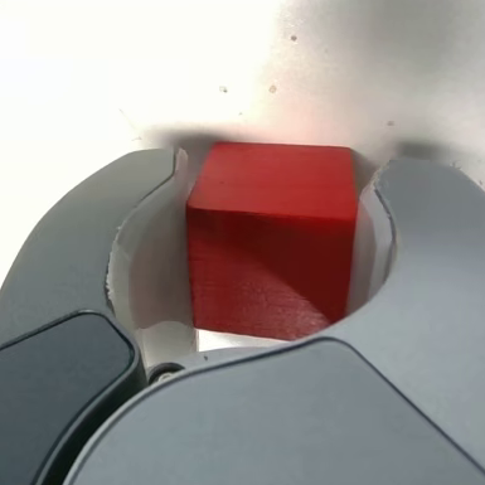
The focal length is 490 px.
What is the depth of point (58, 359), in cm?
6.8
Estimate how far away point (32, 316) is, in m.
0.07
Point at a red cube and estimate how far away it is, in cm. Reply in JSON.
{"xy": [271, 207], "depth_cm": 11.4}
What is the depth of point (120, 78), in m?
0.15
